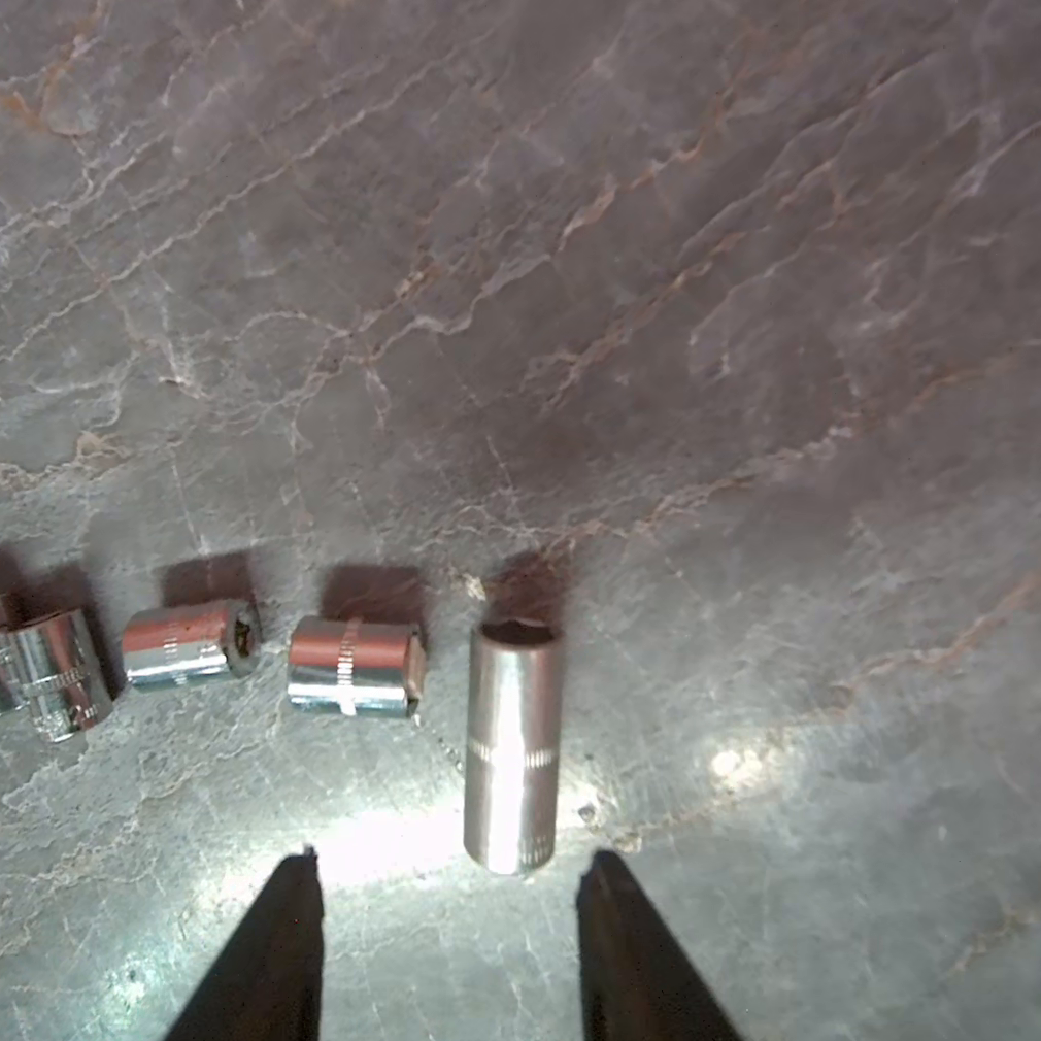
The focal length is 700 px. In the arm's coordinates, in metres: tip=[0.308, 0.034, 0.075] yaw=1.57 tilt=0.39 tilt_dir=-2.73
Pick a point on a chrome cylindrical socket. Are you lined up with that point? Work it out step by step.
Chrome cylindrical socket: pixel (517, 650)
Going straight down, the gripper lands at: (482, 748)
Offset right in the picture ~ 0.007 m
Offset up in the picture ~ 0.020 m
Picture right, in the arm's axes = (cos(yaw), sin(yaw)) = (cos(1.57), sin(1.57)) = (0.001, 1.000)
Picture up, in the arm's axes = (-sin(yaw), cos(yaw)) = (-1.000, 0.001)
Move = offset right * picture right + offset up * picture up = 0.007 * (0.001, 1.000) + 0.020 * (-1.000, 0.001) = (-0.020, 0.007) m
Target = tip + move = (0.308, 0.034) + (-0.020, 0.007) = (0.288, 0.041) m
Length of the move = sqrt((-0.020)**2 + 0.007**2) = 0.021 m
Lined up (within 0.02 m)? 0.021 >= 0.02, so no
